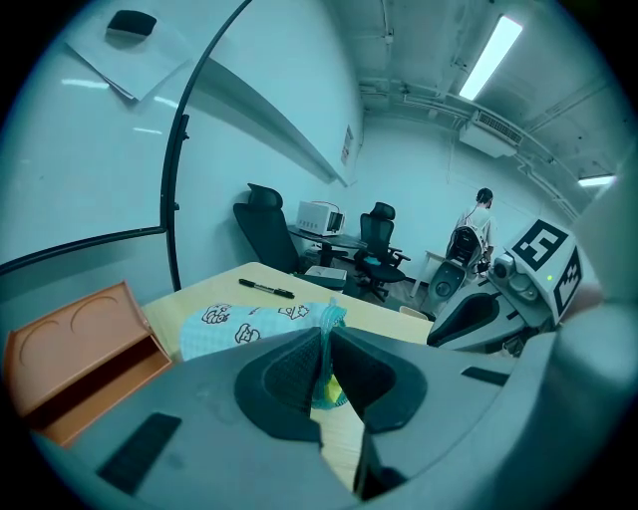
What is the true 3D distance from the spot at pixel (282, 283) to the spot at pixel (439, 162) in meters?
Taking depth into account, the spot at pixel (282, 283) and the spot at pixel (439, 162) are 3.272 m apart.
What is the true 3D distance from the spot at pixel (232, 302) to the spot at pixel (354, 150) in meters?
Taking depth into account, the spot at pixel (232, 302) and the spot at pixel (354, 150) are 2.882 m apart.
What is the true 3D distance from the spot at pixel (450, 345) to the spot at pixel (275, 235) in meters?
Taking depth into account, the spot at pixel (450, 345) and the spot at pixel (275, 235) are 0.998 m apart.
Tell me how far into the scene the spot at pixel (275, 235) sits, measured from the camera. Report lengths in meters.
Looking through the camera, the spot at pixel (275, 235) is about 0.981 m away.
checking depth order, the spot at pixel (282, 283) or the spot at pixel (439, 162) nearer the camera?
When the spot at pixel (282, 283) and the spot at pixel (439, 162) are compared by distance to the camera, the closer is the spot at pixel (282, 283).
